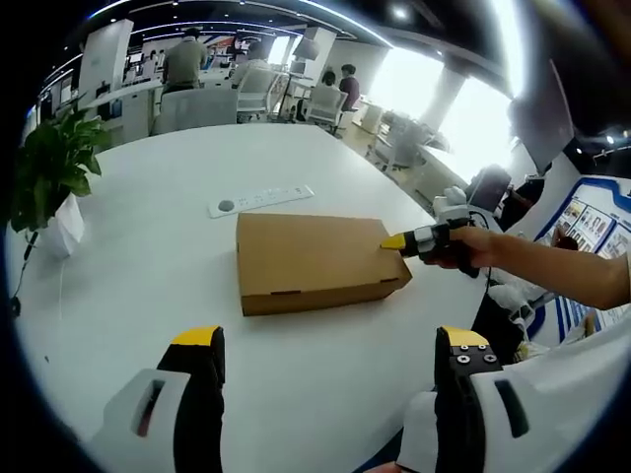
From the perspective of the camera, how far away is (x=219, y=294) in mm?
314

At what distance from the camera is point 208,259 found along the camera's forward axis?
1.141 ft

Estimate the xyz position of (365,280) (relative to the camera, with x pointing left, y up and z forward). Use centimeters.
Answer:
(-6.1, -6.1, 31.9)

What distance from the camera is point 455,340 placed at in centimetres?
8.1

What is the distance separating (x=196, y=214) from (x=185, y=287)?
0.185 m

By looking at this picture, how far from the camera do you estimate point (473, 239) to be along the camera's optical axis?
0.294 metres

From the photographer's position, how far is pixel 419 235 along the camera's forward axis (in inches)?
13.35

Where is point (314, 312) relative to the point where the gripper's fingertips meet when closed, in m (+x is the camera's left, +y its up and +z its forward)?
(0.018, -0.076, 0.228)

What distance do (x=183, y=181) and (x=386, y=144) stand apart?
92.97 inches

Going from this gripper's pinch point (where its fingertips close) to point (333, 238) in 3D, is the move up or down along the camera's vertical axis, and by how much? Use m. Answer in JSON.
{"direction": "up", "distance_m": 0.054}

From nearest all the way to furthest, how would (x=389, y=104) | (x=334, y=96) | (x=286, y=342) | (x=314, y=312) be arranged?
(x=286, y=342)
(x=314, y=312)
(x=334, y=96)
(x=389, y=104)

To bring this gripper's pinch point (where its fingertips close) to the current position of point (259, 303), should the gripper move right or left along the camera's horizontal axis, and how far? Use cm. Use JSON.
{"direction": "left", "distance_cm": 8.9}

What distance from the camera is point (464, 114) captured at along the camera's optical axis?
2.924 m

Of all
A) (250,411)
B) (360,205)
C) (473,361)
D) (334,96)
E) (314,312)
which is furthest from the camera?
(334,96)

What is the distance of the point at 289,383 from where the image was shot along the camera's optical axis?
0.256 m

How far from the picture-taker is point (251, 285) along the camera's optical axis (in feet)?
0.836

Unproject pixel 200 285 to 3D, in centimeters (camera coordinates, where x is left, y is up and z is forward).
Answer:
(21.8, -7.6, 30.9)

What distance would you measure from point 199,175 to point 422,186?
308.5cm

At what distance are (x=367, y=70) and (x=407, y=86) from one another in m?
1.226

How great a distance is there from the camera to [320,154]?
0.803 m

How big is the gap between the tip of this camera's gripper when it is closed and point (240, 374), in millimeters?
223

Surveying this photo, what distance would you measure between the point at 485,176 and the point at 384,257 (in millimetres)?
729

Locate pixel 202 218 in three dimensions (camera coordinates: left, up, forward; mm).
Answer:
(274, 51, 404)

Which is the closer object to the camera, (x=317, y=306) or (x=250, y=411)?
(x=250, y=411)

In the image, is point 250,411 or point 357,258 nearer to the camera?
point 250,411

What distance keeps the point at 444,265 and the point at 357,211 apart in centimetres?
32.0

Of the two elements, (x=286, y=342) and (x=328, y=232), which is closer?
(x=286, y=342)
